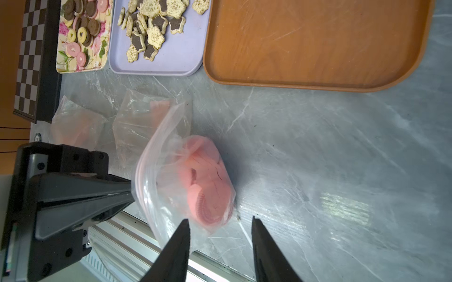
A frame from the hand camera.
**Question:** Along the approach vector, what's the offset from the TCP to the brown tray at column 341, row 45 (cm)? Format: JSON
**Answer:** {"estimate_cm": 12.9}

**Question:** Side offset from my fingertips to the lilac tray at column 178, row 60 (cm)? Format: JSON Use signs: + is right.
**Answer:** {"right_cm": -7.2}

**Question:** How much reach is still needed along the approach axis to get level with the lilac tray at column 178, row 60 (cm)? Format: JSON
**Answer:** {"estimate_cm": 22.0}

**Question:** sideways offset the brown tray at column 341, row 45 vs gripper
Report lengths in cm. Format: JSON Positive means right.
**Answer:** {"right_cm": 12.6}

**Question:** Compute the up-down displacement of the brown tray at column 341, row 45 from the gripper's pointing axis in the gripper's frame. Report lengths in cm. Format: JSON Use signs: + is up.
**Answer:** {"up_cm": 9.5}

